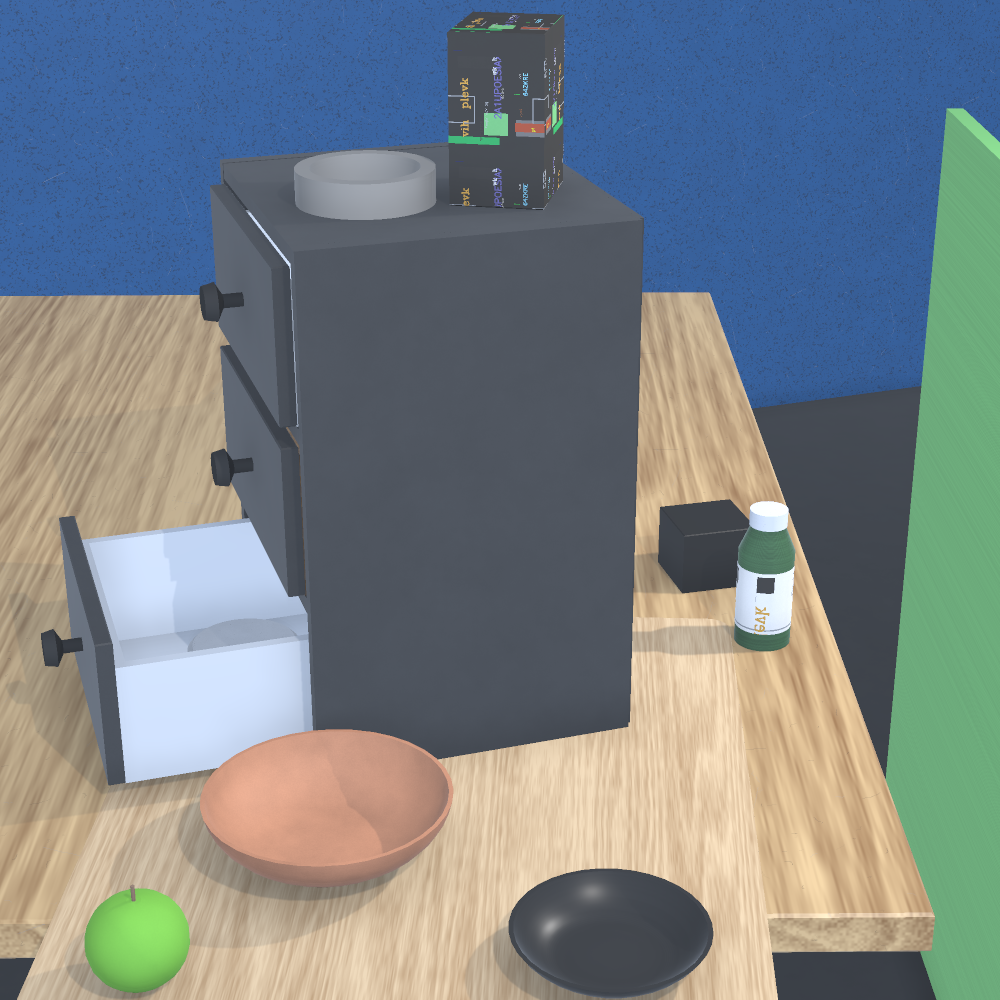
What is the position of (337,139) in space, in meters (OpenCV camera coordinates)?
(-0.317, -0.703, 3.742)

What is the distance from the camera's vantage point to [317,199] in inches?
50.21

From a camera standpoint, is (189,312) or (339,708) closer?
(339,708)

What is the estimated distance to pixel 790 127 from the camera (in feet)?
13.325

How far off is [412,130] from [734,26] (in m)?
0.711

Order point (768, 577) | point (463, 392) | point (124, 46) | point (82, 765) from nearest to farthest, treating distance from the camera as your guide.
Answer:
point (463, 392) → point (82, 765) → point (768, 577) → point (124, 46)

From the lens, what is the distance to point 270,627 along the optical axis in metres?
1.463

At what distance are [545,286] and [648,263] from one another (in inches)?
112.02

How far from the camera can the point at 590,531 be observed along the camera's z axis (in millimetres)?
1347

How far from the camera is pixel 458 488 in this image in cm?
130.2

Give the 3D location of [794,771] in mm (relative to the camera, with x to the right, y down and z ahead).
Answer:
(210, 193, 1365)

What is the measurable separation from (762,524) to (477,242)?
386 millimetres

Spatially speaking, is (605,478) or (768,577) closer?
(605,478)

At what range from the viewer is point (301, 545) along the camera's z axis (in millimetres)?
1301

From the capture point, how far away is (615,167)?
396.2cm

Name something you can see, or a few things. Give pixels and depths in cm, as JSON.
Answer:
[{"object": "bowl", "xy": [610, 932], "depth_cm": 118.6}, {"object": "box", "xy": [505, 109], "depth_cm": 126.9}]

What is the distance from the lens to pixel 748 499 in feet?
5.929

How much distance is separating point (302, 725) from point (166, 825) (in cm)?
11.9
